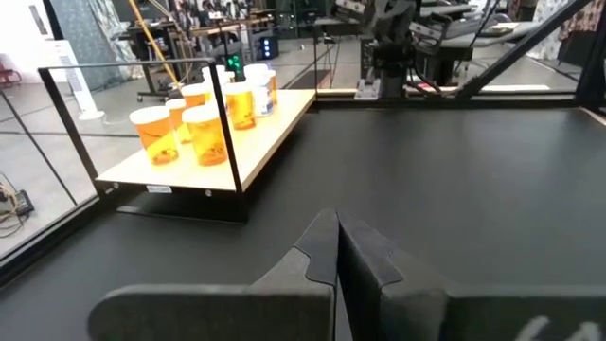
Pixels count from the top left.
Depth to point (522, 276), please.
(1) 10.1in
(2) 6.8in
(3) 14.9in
1
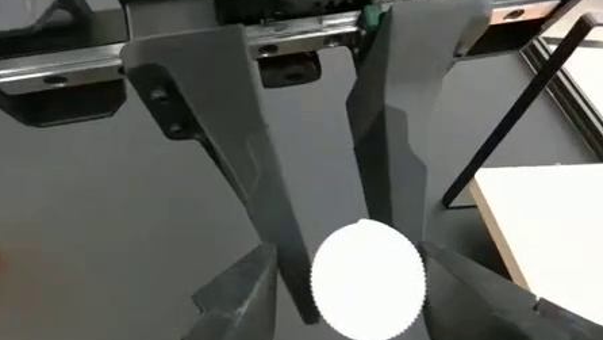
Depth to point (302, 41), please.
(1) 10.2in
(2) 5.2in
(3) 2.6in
2
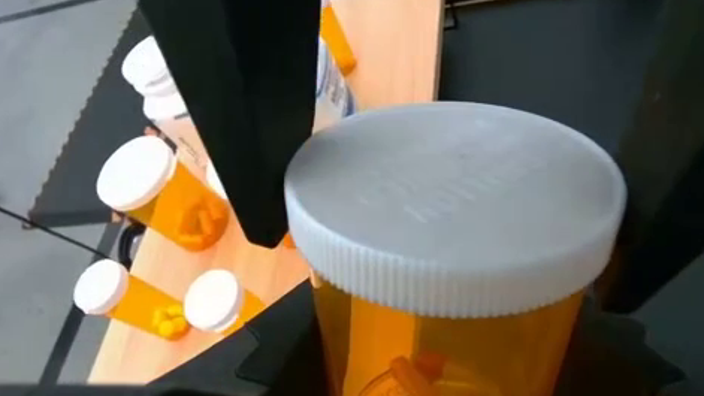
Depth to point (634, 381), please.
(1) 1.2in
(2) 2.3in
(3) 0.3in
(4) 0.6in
2
